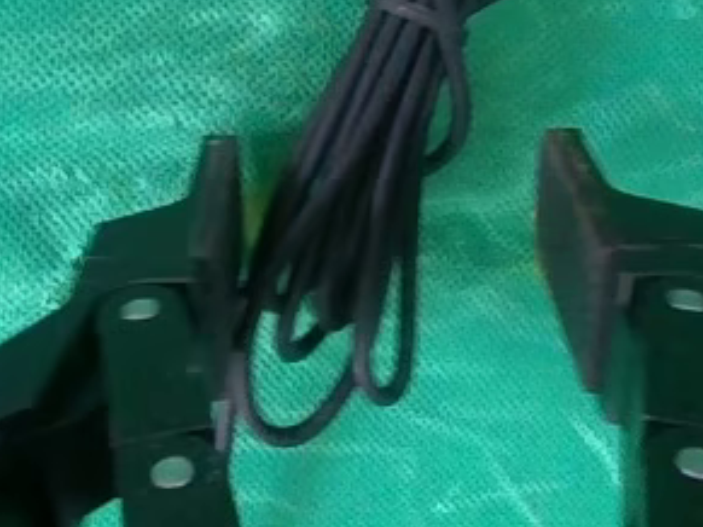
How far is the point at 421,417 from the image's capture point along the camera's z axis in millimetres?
202

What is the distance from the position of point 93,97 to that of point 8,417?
7.5 cm

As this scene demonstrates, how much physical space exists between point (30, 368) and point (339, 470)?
0.10 metres

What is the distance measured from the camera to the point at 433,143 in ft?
0.60

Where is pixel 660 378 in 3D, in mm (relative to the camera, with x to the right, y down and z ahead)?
(31, 11, 110)

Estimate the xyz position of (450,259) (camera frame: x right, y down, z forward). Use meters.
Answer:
(0.018, -0.001, 0.192)

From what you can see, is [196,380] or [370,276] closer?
[196,380]

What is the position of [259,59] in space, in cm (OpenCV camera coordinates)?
(-1.5, -3.4, 17.2)

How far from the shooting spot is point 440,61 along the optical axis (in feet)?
0.54

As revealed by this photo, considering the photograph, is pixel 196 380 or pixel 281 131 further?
pixel 281 131

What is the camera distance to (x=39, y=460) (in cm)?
10.9

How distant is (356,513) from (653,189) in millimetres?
83

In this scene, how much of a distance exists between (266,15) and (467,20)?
35mm

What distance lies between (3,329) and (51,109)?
0.04 metres

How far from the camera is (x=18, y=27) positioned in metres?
0.16

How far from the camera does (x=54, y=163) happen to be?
0.17m

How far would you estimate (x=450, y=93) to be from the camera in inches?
6.92

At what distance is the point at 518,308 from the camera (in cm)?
19.9

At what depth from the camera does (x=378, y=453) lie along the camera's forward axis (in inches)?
7.97
